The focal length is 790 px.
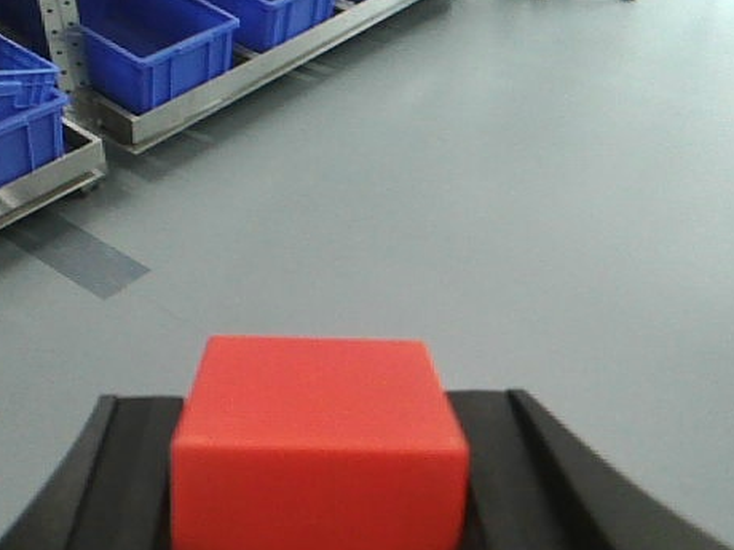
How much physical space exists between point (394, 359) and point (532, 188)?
197.6 cm

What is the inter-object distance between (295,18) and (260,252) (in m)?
0.816

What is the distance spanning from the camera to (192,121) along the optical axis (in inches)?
83.06

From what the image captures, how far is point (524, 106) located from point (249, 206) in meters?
0.927

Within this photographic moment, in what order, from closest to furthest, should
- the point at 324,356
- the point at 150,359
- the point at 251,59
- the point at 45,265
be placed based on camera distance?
the point at 324,356
the point at 150,359
the point at 45,265
the point at 251,59

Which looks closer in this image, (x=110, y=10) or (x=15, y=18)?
(x=15, y=18)

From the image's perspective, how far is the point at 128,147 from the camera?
1971 millimetres

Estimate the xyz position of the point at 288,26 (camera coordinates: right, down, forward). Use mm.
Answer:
(-225, -714, 2221)

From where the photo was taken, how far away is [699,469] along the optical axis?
4.551ft

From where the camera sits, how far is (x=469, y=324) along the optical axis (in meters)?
1.639

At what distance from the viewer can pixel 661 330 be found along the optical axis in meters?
1.643

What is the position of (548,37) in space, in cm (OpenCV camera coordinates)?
(62.5, -82.6, 276.0)

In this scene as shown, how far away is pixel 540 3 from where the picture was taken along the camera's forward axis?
300.5 centimetres

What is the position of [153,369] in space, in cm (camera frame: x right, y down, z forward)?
(-41.0, 18.2, 150.9)

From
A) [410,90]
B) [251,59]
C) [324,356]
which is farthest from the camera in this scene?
[410,90]

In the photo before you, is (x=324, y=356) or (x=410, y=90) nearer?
(x=324, y=356)

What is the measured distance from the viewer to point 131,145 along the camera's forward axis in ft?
6.431

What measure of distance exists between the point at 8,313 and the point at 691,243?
1.512 metres

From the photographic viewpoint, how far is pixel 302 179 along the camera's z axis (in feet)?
6.692

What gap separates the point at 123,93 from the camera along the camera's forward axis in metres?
1.884

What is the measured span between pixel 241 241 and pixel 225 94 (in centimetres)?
54.5

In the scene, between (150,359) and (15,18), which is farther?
(15,18)
